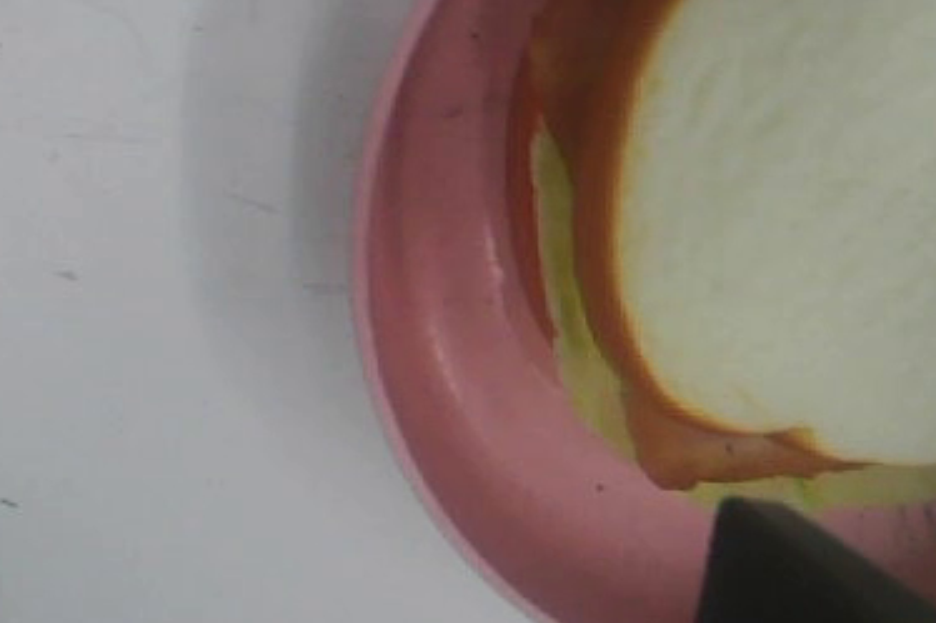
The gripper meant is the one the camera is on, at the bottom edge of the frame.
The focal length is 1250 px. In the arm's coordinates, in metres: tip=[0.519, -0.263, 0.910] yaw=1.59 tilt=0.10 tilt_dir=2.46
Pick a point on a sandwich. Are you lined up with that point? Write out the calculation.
Sandwich: at (849, 178)
Going straight down, the gripper lands at: (260, 208)
Error right in the picture ≈ 0.103 m
Error up in the picture ≈ 0.018 m
Picture right, in the arm's axes = (cos(yaw), sin(yaw)) = (cos(1.59), sin(1.59)) = (-0.019, 1.000)
Picture up, in the arm's axes = (-sin(yaw), cos(yaw)) = (-1.000, -0.019)
Move = error right · picture right + error up · picture up = 0.103 · (-0.019, 1.000) + 0.018 · (-1.000, -0.019) = (-0.020, 0.103) m
Target = tip + move = (0.519, -0.263) + (-0.020, 0.103) = (0.499, -0.160) m
Distance to move = √((-0.020)² + 0.103²) = 0.105 m
Lined up (within 0.02 m)? 0.105 ≥ 0.02, so no
